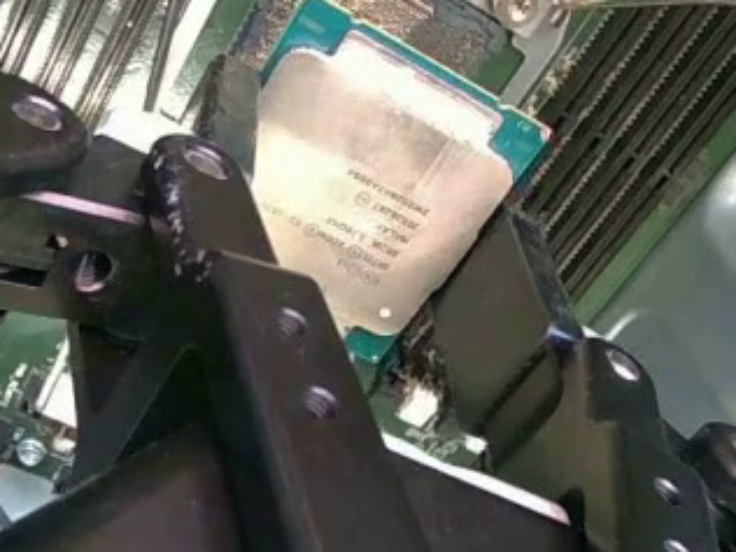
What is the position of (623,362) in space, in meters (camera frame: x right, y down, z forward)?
(0.033, 0.011, 0.124)

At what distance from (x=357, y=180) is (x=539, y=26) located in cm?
8.3

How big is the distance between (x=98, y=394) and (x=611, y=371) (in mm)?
64

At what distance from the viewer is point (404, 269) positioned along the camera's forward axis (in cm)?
15.3

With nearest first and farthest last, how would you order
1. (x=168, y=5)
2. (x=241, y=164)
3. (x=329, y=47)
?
(x=241, y=164) < (x=329, y=47) < (x=168, y=5)

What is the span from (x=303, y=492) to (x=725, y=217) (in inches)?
7.20

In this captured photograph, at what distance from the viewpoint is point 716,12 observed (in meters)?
0.21

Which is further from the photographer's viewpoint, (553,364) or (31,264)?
(553,364)

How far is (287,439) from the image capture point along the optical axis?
7.2 centimetres

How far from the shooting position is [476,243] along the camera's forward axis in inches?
6.00

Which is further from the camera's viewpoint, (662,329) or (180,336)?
(662,329)

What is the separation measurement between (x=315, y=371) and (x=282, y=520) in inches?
0.70

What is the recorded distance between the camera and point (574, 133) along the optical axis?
0.22 meters

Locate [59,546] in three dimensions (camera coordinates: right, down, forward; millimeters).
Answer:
(-21, 18, 63)

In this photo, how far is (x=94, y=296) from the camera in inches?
4.10

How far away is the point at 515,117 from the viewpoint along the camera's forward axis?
14.4 cm

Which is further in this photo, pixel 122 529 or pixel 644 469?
pixel 644 469

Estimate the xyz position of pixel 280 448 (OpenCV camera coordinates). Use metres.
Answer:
(-0.007, 0.013, 0.071)

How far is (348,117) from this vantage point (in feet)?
0.46

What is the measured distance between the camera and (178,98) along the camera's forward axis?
206mm

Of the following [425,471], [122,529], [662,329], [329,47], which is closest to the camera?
[122,529]

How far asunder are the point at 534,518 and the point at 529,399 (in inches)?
1.31
